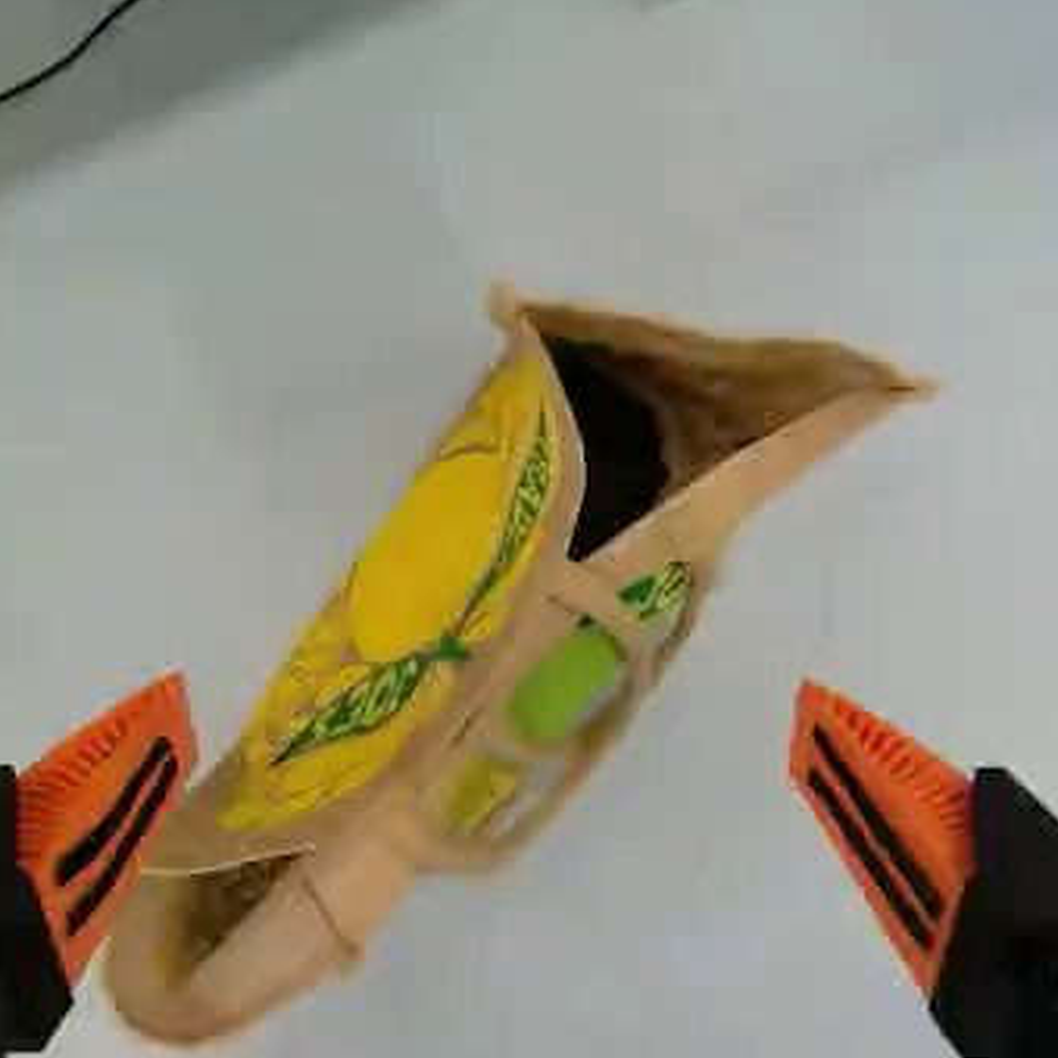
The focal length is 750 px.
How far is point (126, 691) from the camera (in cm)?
64.7
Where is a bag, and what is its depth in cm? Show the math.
Location: (497, 635)
Edges: (122, 1012), (712, 338)
Apparent size = √((712 - 122)² + (1012 - 338)²) = 896 px
True size ≈ 42.1 cm
Depth = focal length · true size / apparent size = 750 · 42.1 / 896 = 35.2 cm
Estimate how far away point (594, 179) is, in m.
0.674
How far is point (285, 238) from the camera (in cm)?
67.1
